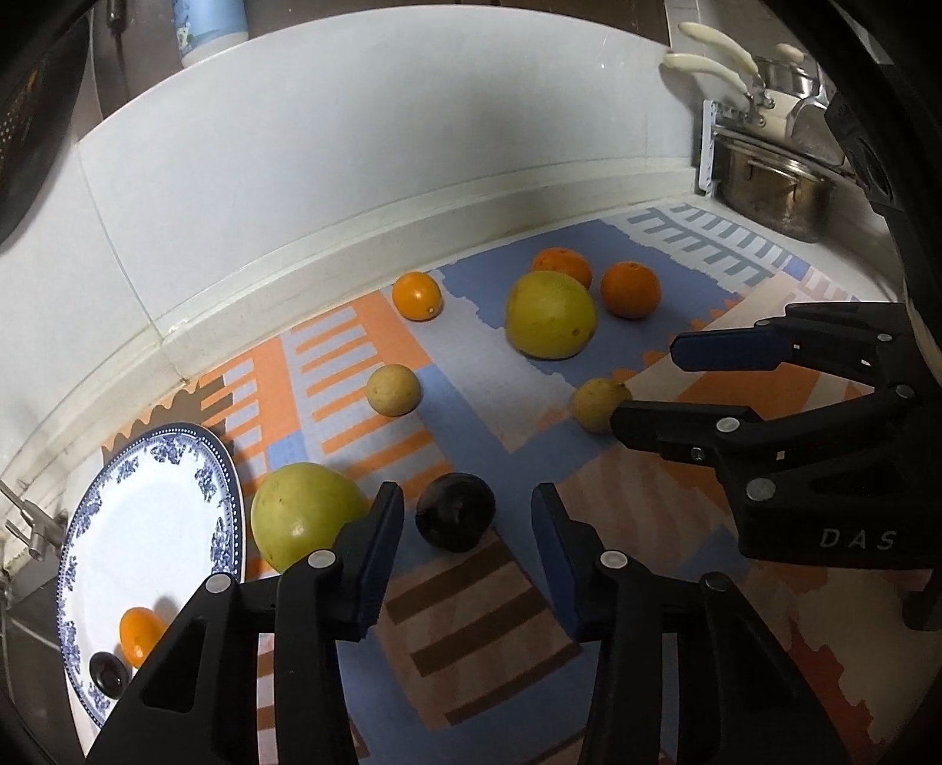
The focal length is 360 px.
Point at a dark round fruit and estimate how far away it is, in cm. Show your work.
Pixel: (456, 512)
Edges: (433, 546), (476, 475)
Size in pixels = √((476 − 433)² + (546 − 475)²) = 83 px
Physical size ≈ 3.0 cm
Distance from the camera = focal length × physical size ÷ size in pixels = 360 × 3.0 ÷ 83 = 13.0 cm
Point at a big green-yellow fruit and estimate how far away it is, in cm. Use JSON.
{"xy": [307, 515], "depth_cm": 11.0}
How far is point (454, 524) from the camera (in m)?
0.12
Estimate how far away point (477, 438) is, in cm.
17.1
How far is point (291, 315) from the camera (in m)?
0.27
